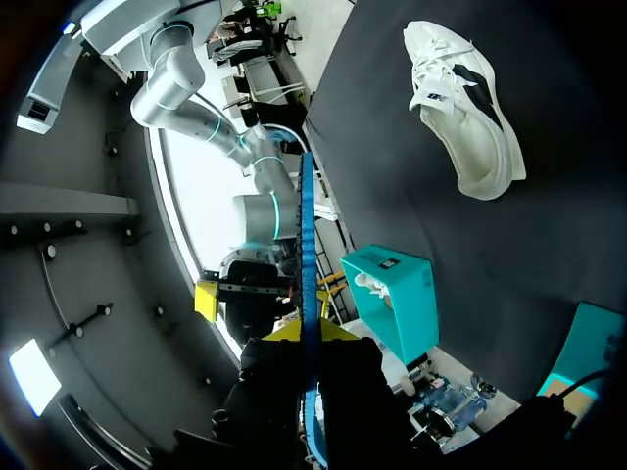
Input: What is the direct line distance between point column 428, row 85 and point column 157, row 110, in mm?
Output: Approx. 491 mm
Input: What's the camera's distance to point column 157, row 110, in mm?
Output: Approx. 282 mm
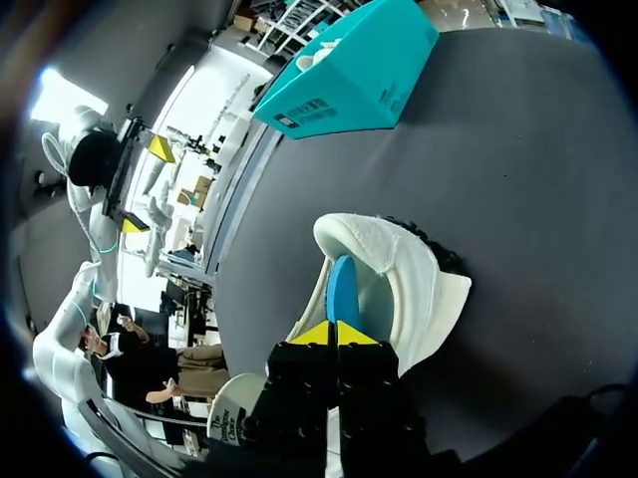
Input: What is the direct line distance between point column 307, row 131 and point column 291, row 345, in mm?
Output: Approx. 448 mm
Input: What's the camera's distance to point column 159, row 203, in mm?
Output: Approx. 1382 mm
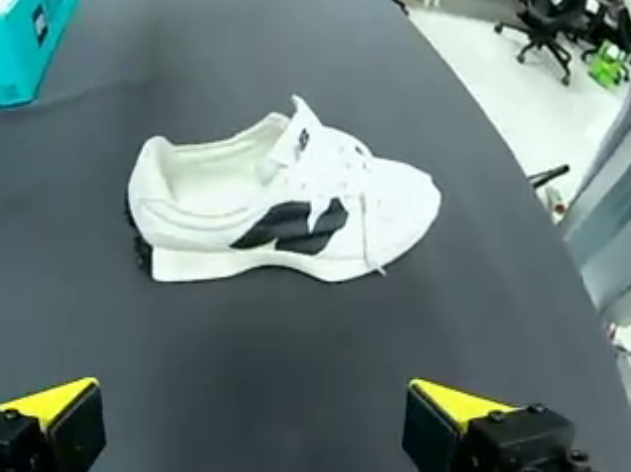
Input: What is the direct line distance between point column 511, row 59 and point column 414, row 362, in mm?
Output: Approx. 2820 mm
Input: What's the camera's distance to point column 264, row 314, in mm?
Output: Approx. 357 mm
